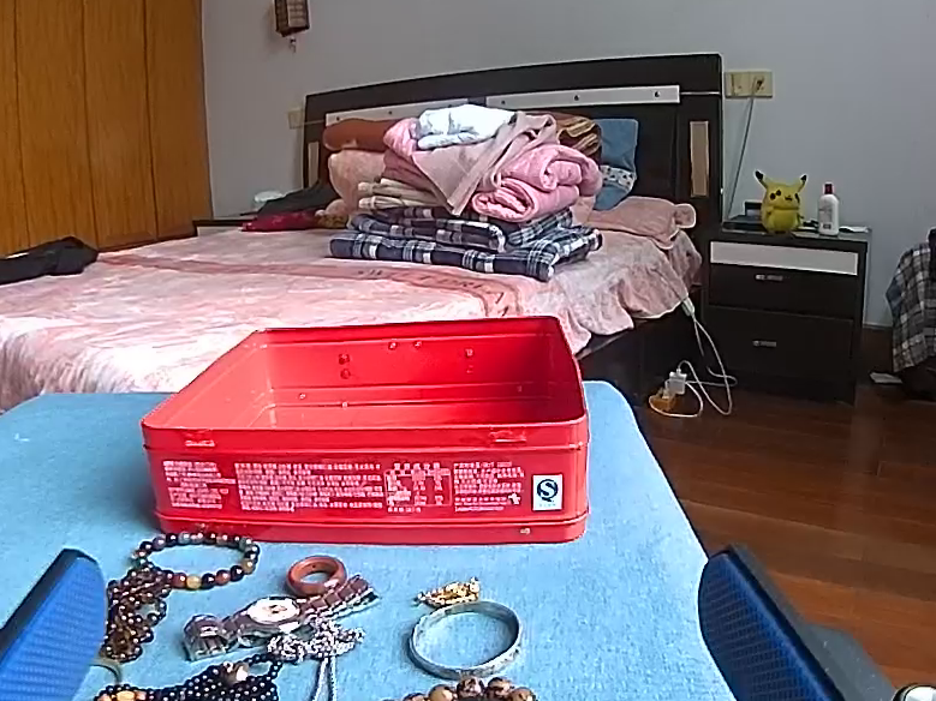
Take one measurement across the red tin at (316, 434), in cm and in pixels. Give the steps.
Actual size ≈ 23.7 cm
Edge pixels: (143, 438), (589, 428)
Size in pixels = √((589 − 143)² + (438 − 428)²) = 446 px
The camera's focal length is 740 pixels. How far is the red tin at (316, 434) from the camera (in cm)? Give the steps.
Depth = focal length × actual size ÷ size in pixels = 740 × 23.7 ÷ 446 = 39.3 cm
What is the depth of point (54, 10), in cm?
311.1
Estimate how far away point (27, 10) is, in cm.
299.7
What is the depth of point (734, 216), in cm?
223.9
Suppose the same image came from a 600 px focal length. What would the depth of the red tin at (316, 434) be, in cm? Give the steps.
Depth = focal length × actual size ÷ size in pixels = 600 × 23.7 ÷ 446 = 31.9 cm
